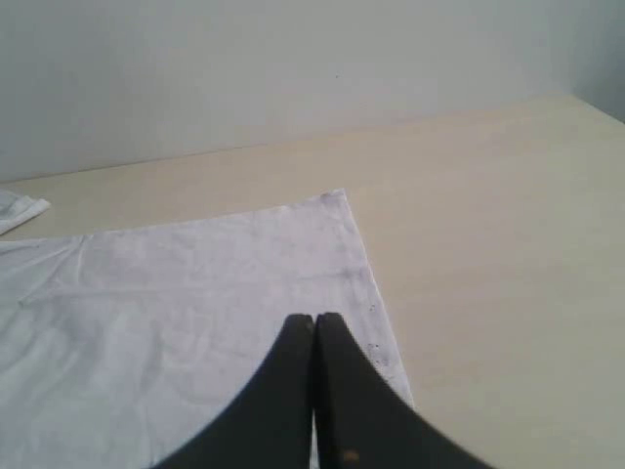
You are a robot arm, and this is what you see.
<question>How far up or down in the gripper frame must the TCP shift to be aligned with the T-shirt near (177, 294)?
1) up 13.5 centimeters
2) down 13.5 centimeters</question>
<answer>2)</answer>
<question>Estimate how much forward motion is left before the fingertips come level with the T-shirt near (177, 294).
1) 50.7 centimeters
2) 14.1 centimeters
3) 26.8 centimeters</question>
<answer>3)</answer>
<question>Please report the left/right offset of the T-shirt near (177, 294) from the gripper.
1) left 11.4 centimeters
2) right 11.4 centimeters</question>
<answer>1)</answer>
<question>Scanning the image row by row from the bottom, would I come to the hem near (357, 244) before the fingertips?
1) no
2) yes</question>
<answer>1)</answer>
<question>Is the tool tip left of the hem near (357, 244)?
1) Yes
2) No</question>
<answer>1)</answer>
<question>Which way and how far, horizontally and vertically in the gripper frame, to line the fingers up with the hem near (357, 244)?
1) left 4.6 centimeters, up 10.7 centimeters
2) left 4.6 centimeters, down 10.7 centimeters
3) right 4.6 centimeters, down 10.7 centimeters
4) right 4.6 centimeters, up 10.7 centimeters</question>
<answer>3)</answer>
